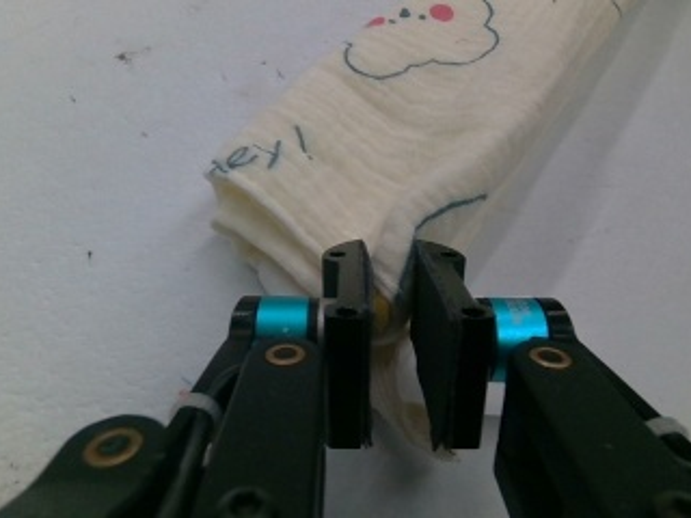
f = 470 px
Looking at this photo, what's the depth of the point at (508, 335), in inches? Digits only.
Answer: 3.0
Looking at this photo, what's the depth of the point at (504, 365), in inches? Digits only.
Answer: 3.0
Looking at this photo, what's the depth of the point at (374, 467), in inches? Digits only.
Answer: 4.2
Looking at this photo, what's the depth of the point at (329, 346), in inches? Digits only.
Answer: 2.9
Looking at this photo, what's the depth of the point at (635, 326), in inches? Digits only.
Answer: 5.2
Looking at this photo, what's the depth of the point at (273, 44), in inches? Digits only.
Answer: 7.4
